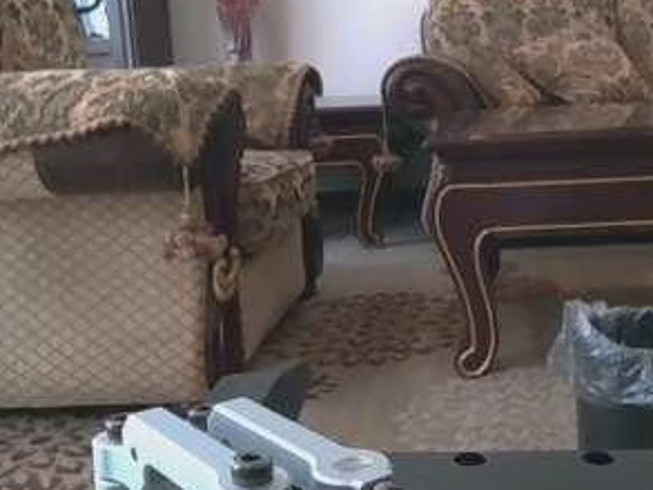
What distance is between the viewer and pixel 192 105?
155.0 cm

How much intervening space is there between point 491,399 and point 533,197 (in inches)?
16.32

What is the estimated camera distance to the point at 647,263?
2.62 m

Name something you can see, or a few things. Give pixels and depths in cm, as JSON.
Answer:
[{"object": "bin", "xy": [645, 359], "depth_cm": 114.0}]

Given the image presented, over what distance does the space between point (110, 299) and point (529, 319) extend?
103.4cm

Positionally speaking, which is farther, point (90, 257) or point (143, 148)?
point (90, 257)

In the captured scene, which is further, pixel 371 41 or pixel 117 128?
pixel 371 41

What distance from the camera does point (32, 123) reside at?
5.047 ft

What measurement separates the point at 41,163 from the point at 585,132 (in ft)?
3.27

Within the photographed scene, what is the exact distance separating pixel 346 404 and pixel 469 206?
0.47m

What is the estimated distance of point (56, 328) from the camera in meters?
1.75

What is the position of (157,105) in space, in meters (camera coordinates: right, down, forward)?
(-0.275, -0.234, 1.514)

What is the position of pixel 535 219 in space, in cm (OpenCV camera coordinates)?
(42.9, -5.2, 176.3)

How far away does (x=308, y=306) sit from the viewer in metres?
2.52

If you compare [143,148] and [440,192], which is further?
[440,192]

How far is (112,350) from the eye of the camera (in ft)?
5.71

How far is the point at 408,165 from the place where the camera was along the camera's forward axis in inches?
127.18

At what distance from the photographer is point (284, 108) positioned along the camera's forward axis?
2.39 metres
